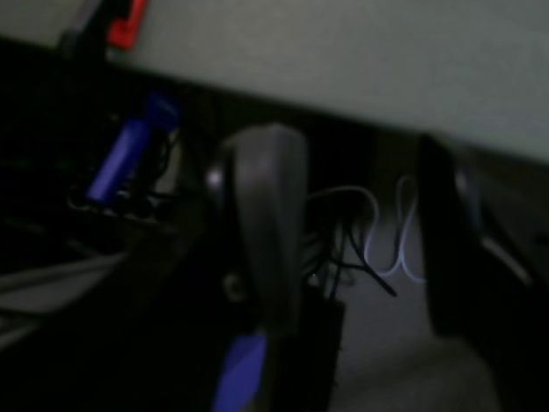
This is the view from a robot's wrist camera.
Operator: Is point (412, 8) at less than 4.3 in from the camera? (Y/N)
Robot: N
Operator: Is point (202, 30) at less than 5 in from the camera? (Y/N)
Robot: N
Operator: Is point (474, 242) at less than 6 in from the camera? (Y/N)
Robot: Y
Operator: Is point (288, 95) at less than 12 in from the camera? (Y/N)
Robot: Y
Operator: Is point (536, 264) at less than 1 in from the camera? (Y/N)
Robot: N
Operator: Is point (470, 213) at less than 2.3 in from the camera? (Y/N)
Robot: N
